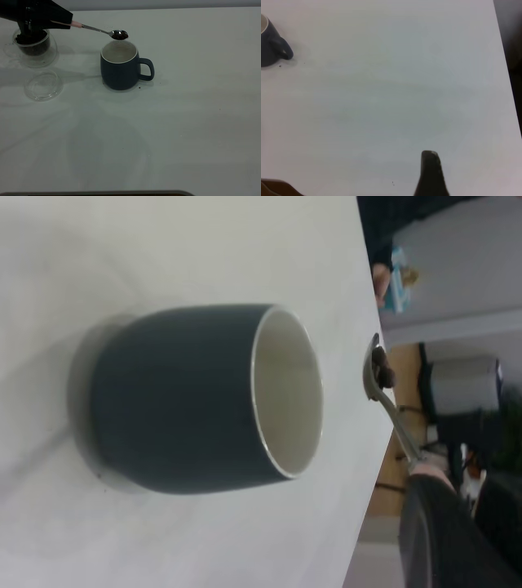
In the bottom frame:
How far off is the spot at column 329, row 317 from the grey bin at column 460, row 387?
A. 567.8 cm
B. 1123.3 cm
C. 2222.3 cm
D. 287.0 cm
D

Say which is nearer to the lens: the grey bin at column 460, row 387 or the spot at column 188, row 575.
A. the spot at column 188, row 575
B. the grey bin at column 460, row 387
A

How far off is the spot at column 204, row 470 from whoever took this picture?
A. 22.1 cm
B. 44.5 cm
A

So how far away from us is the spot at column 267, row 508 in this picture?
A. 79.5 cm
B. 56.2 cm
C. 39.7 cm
C

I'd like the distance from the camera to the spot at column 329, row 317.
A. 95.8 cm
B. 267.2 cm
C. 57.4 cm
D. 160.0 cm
C

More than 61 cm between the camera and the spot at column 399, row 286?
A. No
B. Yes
B

